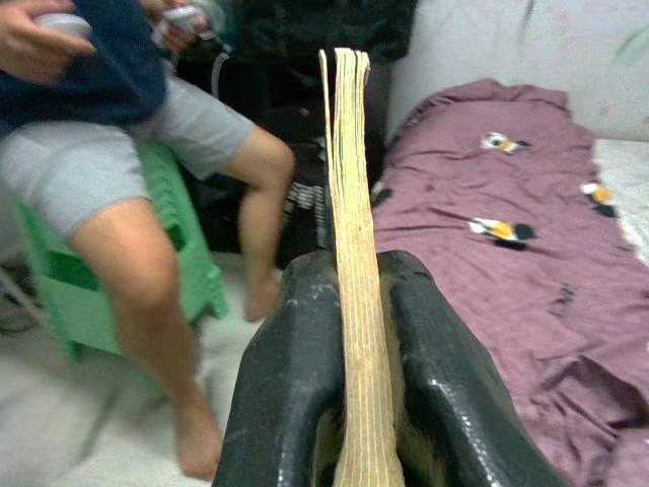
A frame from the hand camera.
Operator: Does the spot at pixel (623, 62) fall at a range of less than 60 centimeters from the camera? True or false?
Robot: false
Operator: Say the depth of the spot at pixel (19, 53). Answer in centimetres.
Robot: 53.6 centimeters
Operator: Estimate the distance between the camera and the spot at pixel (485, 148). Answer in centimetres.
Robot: 110.4 centimeters
